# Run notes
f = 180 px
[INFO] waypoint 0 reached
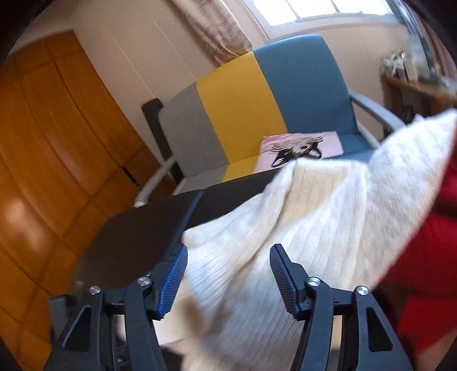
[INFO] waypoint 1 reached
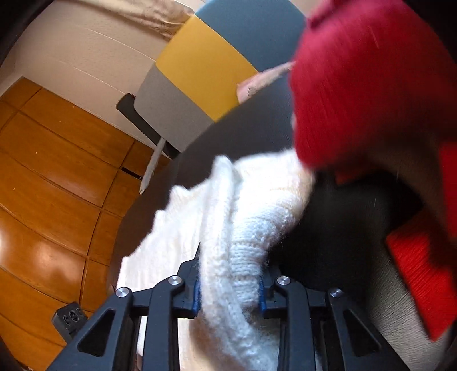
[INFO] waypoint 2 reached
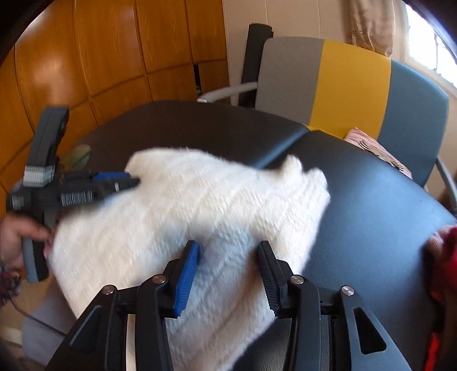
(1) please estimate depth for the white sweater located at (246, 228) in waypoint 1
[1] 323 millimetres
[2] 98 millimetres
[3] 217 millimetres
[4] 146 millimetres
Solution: 2
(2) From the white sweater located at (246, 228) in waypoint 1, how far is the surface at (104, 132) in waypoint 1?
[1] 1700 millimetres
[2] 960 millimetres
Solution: 1
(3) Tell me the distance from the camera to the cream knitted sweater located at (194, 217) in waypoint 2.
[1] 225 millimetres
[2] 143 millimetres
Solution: 2
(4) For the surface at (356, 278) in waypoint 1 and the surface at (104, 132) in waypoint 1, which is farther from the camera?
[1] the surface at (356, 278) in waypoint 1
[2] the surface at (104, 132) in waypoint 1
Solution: 2
